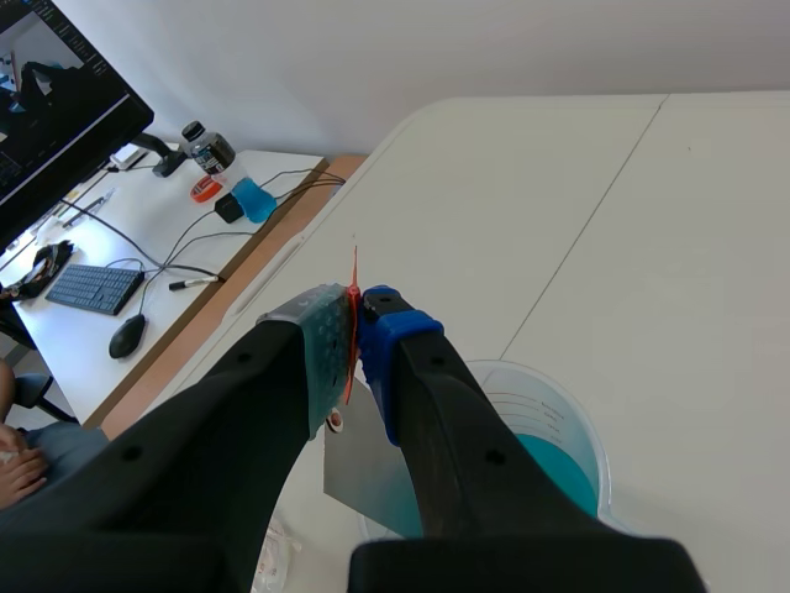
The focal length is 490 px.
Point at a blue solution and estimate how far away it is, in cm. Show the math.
Position in the image: (256, 203)
Edges: (235, 188), (269, 214)
Size in pixels = √((269 - 235)² + (214 - 188)²) = 43 px
Real size ≈ 8.3 cm
Depth = focal length × real size / size in pixels = 490 × 8.3 / 43 = 94.6 cm
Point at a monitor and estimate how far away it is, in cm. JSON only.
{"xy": [69, 111], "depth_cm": 112.0}
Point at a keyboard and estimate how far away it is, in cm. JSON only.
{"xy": [83, 287], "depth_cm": 117.6}
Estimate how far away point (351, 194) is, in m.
0.499
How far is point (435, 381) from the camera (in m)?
0.084
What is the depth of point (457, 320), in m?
0.347
